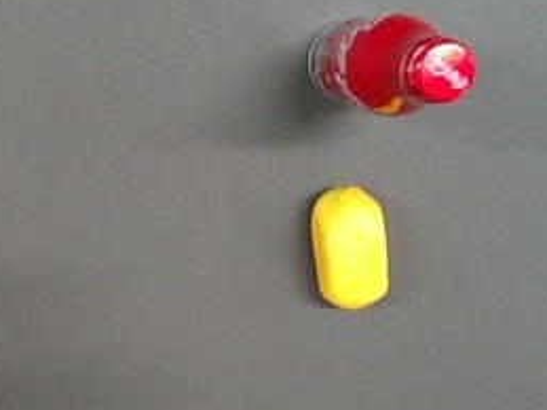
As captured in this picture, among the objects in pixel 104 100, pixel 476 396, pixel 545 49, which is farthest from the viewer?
pixel 476 396

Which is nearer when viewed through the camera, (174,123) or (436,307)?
(174,123)

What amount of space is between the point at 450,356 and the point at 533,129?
16.1 cm

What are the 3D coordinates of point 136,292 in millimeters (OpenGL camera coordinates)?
(-94, -60, -551)

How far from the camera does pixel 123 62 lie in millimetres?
522

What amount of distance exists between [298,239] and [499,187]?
13.6 cm

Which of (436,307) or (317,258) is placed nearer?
(317,258)

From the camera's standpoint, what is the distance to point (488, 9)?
21.84 inches

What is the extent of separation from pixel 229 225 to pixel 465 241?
0.161 metres

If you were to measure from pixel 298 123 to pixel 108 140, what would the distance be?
0.405 feet

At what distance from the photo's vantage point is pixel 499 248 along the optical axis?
1.923 feet

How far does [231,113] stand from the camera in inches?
21.24

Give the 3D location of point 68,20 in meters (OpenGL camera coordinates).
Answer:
(-0.128, 0.115, -0.512)

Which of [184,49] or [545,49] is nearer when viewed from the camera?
[184,49]

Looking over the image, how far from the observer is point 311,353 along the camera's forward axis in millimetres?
579

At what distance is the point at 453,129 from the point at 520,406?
0.685ft

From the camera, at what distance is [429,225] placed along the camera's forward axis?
0.575 meters

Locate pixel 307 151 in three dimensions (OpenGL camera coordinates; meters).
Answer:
(0.020, 0.034, -0.552)

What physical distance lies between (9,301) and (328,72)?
0.841ft

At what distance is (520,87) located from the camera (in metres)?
0.567

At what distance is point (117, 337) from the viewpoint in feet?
1.819

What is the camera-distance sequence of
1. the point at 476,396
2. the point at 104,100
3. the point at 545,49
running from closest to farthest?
1. the point at 104,100
2. the point at 545,49
3. the point at 476,396

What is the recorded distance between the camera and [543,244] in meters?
0.590
